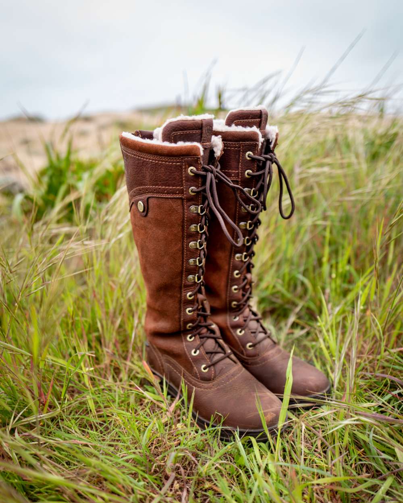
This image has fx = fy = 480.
- Quick question, how long is the boot shaft at 168,217? [centimeters]
- 30.4 cm
- Give the depth of the boot shaft at 168,217 relative to the camera. [centimeters]
- 67.4 cm
- What's the distance to the rubber sole at 223,429 from the camera position? [centimeters]
- 68.9 cm
